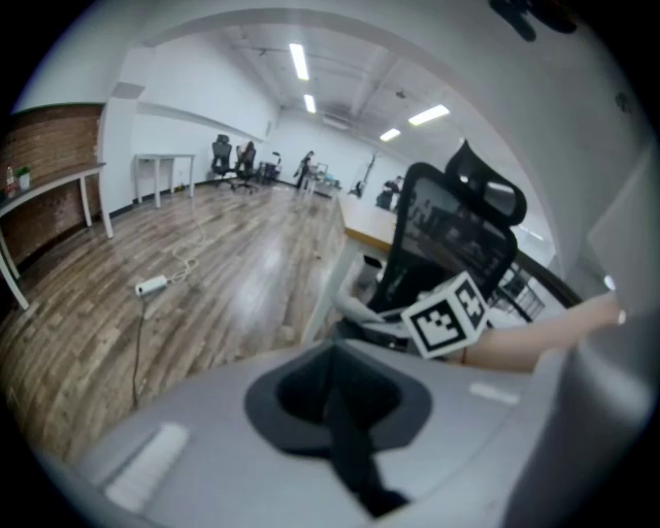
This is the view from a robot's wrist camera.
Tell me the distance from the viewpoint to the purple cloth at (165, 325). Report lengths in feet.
There isn't a purple cloth in this view.
I want to know how far the spot at (259, 183) is from the spot at (250, 317). Report lengths in feet.
About 16.1 ft
the depth at the spot at (326, 147)? Report lengths in feet.
About 15.2 ft
Point to a chair.
(453, 232)
